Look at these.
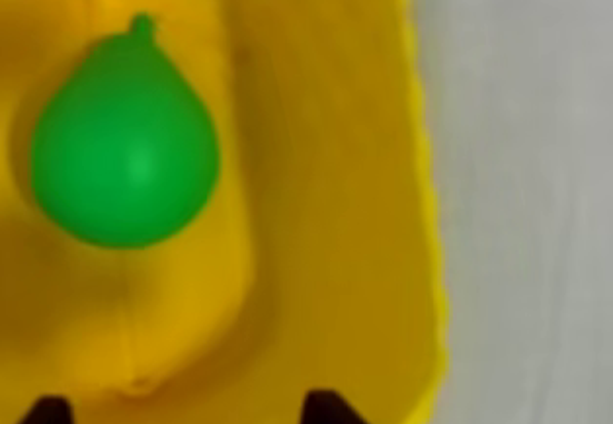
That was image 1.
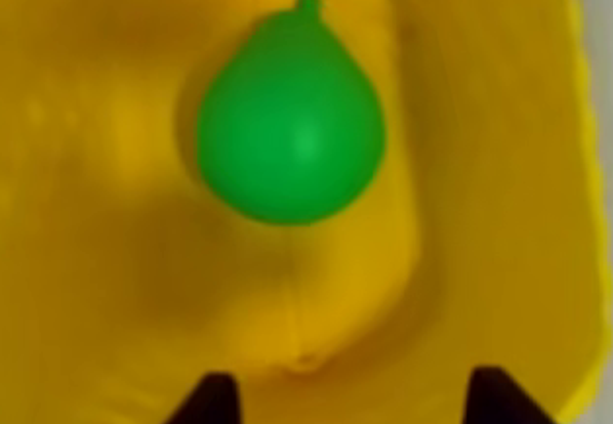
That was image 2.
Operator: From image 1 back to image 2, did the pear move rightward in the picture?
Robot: Yes
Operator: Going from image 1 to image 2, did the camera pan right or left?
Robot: Left
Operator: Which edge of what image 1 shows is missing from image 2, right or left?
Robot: Right
